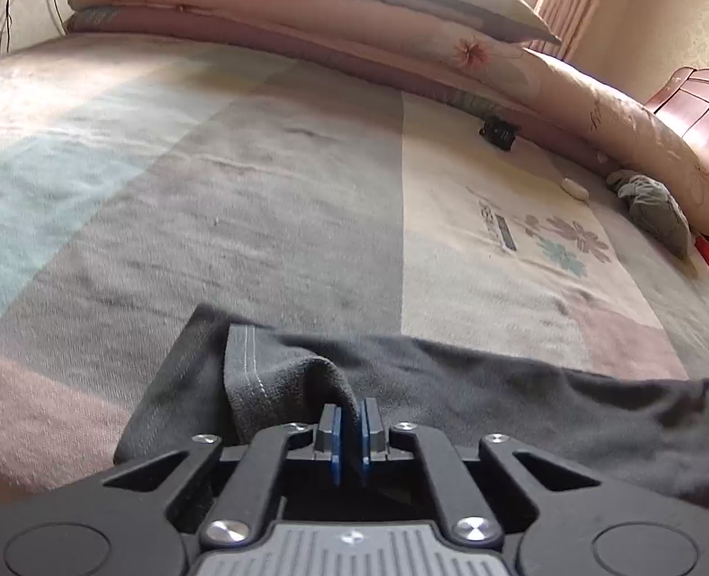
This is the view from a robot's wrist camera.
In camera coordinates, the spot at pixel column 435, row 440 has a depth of 9.7 centimeters.
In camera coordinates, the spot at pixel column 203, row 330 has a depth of 21.1 centimeters.
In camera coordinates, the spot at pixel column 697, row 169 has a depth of 87.9 centimeters.
